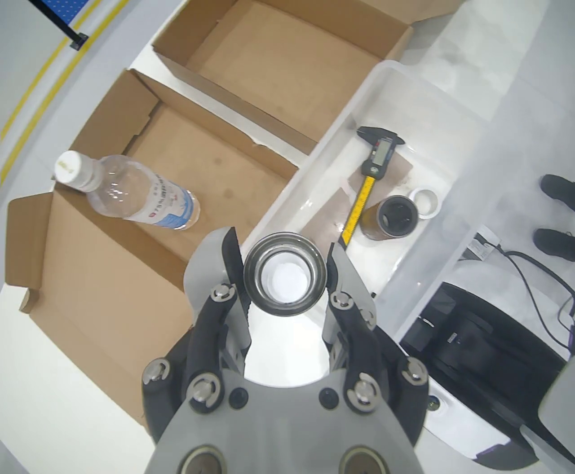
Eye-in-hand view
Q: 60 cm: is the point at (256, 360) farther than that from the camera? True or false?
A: False.
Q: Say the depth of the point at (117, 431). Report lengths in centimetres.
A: 34.7 cm.
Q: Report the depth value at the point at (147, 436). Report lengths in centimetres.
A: 34.1 cm.
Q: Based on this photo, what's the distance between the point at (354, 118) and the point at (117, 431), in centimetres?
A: 63.2 cm.
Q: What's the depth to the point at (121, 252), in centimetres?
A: 29.0 cm.
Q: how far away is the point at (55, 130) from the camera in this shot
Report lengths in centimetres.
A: 135.7 cm.
